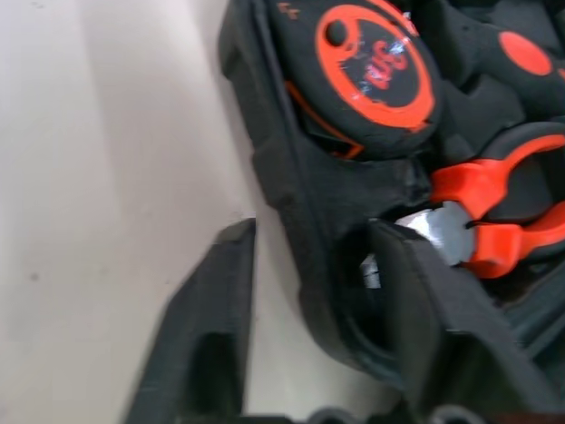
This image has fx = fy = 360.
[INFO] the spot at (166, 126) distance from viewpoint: 4.4 inches.
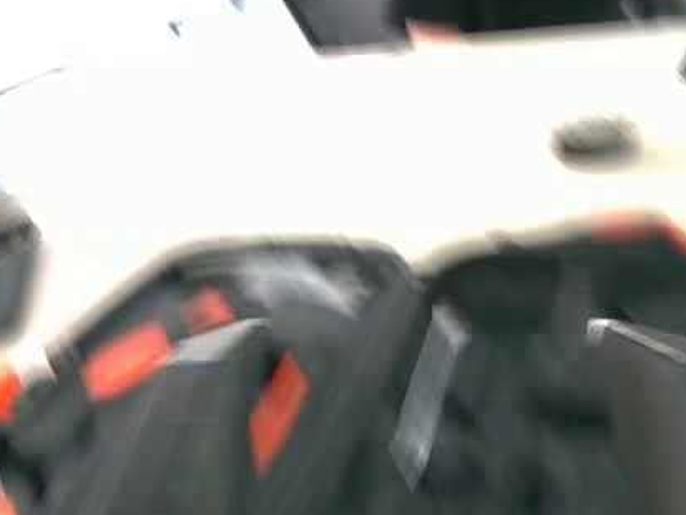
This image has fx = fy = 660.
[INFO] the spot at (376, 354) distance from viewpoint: 9.5 inches.
